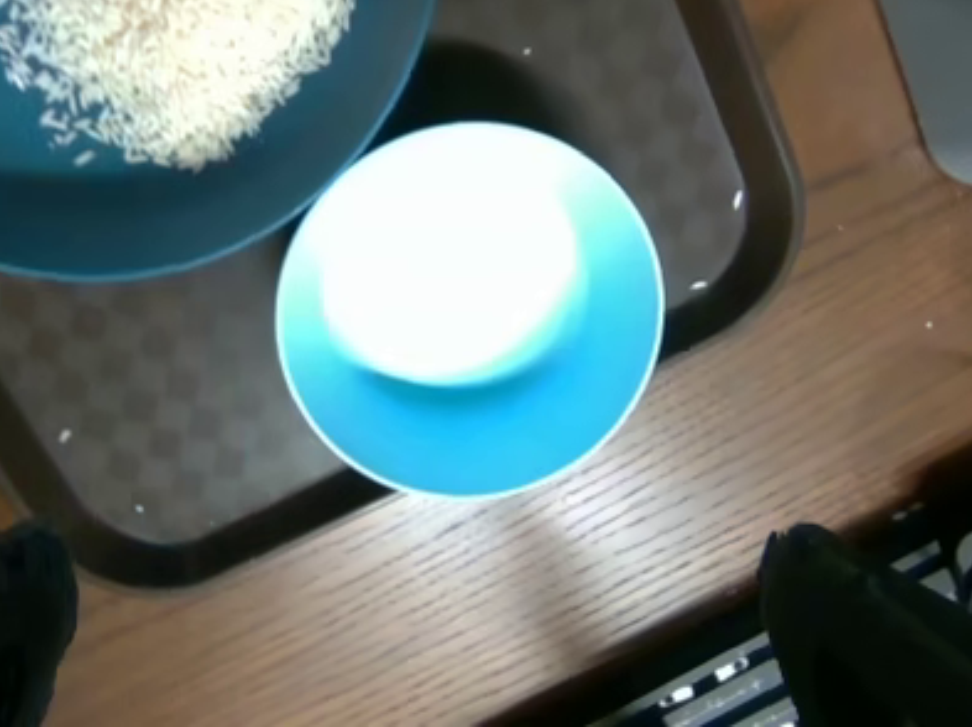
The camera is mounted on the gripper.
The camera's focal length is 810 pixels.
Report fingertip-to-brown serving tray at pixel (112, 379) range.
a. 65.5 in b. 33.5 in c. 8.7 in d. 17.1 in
c
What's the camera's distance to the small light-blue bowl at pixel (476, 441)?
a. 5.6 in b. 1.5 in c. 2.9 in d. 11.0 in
d
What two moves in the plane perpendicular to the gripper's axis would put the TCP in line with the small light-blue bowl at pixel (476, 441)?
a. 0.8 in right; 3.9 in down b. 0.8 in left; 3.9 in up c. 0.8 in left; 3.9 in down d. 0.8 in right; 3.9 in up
a
